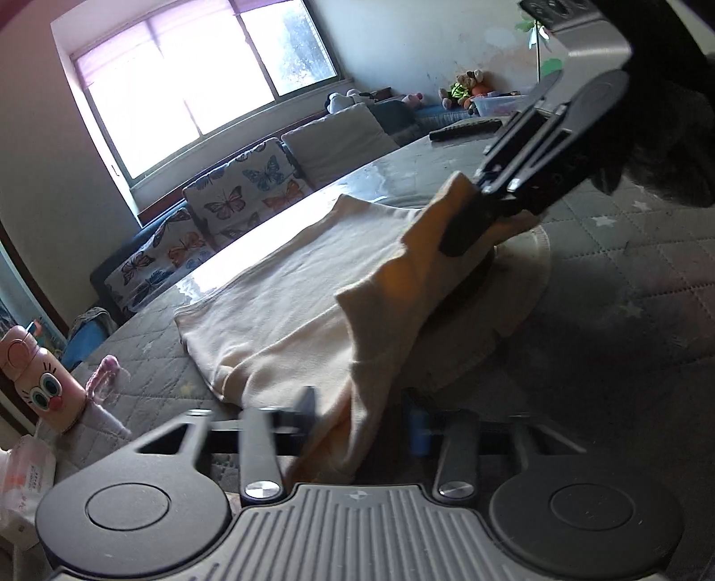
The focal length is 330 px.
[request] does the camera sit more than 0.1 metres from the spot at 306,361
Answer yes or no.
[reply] yes
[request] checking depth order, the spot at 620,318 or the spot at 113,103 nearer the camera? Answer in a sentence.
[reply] Checking the spot at 620,318 against the spot at 113,103, the one with less depth is the spot at 620,318.
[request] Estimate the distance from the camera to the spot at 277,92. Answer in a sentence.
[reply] By my estimate, the spot at 277,92 is 2.29 metres from the camera.
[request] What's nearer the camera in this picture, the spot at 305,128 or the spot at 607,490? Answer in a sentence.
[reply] Of the spot at 607,490 and the spot at 305,128, the one nearer the lens is the spot at 607,490.
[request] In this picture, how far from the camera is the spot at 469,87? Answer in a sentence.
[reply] The range from the camera to the spot at 469,87 is 1.58 metres.
